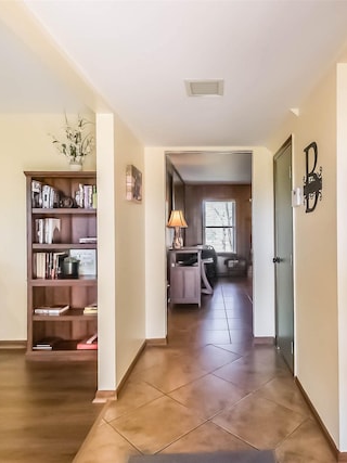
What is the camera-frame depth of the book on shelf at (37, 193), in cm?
326.6
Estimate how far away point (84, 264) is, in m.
3.47
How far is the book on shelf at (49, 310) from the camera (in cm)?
332.8
